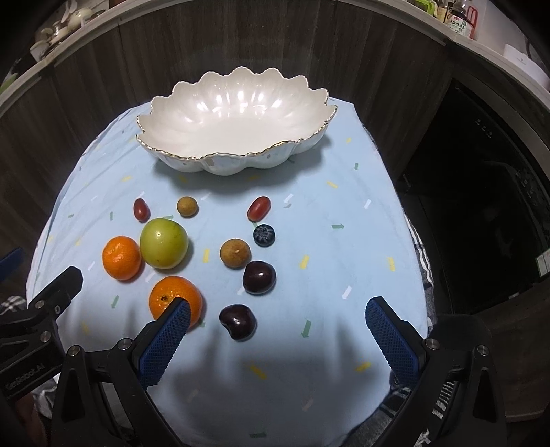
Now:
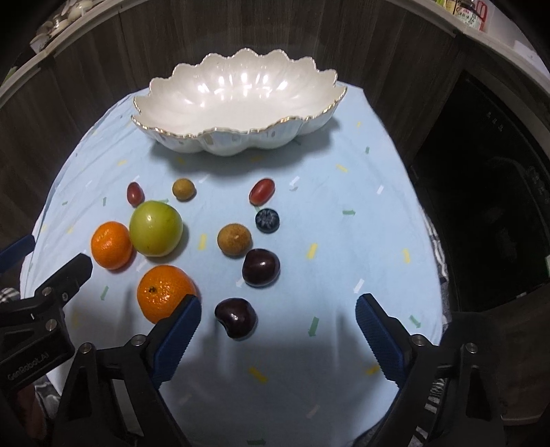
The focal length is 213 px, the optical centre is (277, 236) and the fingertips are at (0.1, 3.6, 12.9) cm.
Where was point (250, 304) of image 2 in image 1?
[250, 309]
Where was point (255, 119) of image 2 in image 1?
[252, 139]
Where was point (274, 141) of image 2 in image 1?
[269, 162]
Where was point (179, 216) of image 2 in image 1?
[185, 232]
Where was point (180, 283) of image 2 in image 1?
[188, 292]
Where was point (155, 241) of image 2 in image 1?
[165, 255]
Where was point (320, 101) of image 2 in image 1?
[312, 119]
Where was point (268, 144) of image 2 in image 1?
[264, 165]
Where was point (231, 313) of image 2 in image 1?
[233, 318]
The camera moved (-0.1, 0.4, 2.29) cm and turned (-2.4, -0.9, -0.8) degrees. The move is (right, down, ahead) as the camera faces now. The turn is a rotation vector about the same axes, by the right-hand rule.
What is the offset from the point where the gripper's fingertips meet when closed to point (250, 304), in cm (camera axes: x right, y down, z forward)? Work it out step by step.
Same point in image 1: (250, 309)
Lens distortion: small
Without the rotation = (250, 309) rotated by (2.4, 0.9, 0.8) degrees = (253, 299)
Disparity in y = 299 - 304 = -5 px, too small to triangulate
Estimated depth ≈ 14.8 cm
Right of the camera ≈ -2.0 cm
Down from the camera ≈ 4.9 cm
From the fingertips = (right, down, depth) - fingertips = (-2.0, 4.9, 14.8) - (0.1, 3.6, 12.9) = (-2.1, 1.3, 1.9) cm
Would the fingertips close on that exact spot? maybe
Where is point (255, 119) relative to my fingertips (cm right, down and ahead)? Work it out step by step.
Same point in image 1: (252, 139)
Lens distortion: too large to triangulate
Estimated depth ≈ 26.7 cm
Right of the camera ≈ -3.1 cm
Down from the camera ≈ -16.6 cm
From the fingertips = (right, down, depth) - fingertips = (-3.1, -16.6, 26.7) - (0.1, 3.6, 12.9) = (-3.2, -20.2, 13.8) cm
Would the fingertips close on that exact spot? no
